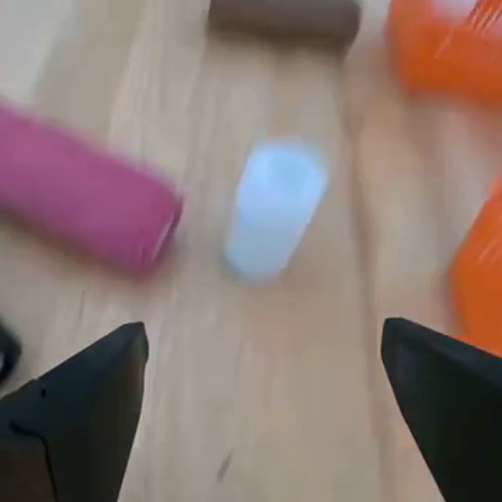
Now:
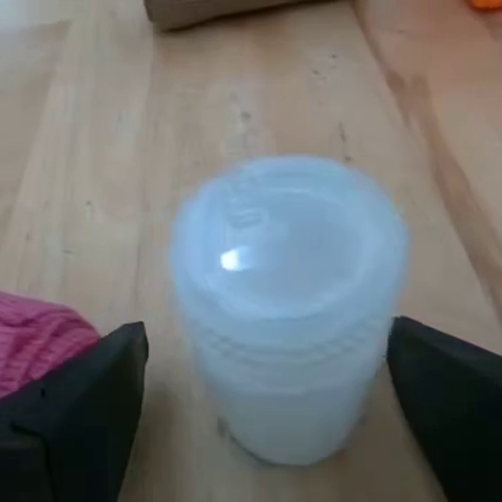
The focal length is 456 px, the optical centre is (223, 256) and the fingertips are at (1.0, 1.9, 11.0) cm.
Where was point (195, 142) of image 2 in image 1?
[222, 121]
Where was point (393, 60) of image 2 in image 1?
[350, 109]
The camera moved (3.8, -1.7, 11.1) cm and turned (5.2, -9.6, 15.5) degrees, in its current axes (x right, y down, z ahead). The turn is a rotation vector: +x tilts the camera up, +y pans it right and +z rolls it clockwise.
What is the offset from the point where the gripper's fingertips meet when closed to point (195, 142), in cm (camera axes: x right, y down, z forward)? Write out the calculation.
Match in image 1: (222, 121)
Lens distortion: small
Without the rotation = (222, 121) rotated by (-5.2, 9.6, -15.5) degrees = (267, 159)
Parallax in x = 267 - 195 = 72 px
Pixels from centre = 267 - 223 = 44 px
Depth = (focal length × move right - pixels from centre × move ahead) / parallax = (456 × 3.8 - 44 × 11.1) / 72 = (1732.8 - 488.4) / 72 = 1244.4 / 72 = 17.3 cm
Right of the camera = (x - centre x) × depth / focal length = (195 - 223) × 17.3 / 456 = -1.1 cm
Down from the camera = (y - centre y) × depth / focal length = (142 - 256) × 17.3 / 456 = -4.3 cm
Offset = (right, down, depth) - fingertips = (-1.1, -4.3, 17.3) - (1.0, 1.9, 11.0) = (-2.1, -6.2, 6.3) cm
Between the fingers? no
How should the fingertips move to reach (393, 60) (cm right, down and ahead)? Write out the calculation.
Match in image 1: (350, 109)
Lens distortion: small
Without the rotation = (350, 109) rotated by (-5.2, 9.6, -15.5) degrees = (390, 107)
Parallax in y = 107 - 60 = 47 px
Pixels from centre = 107 - 256 = -149 px
Depth = (focal length × move down - pixels from centre × move ahead) / parallax = (456 × (-1.7) - (-149) × 11.1) / 47 = (-775.2 - (-1653.9)) / 47 = 878.7 / 47 = 18.7 cm
Right of the camera = (x - centre x) × depth / focal length = (393 - 223) × 18.7 / 456 = 7.0 cm
Down from the camera = (y - centre y) × depth / focal length = (60 - 256) × 18.7 / 456 = -8.0 cm
Offset = (right, down, depth) - fingertips = (7.0, -8.0, 18.7) - (1.0, 1.9, 11.0) = (6.0, -9.9, 7.7) cm
Between the fingers? no
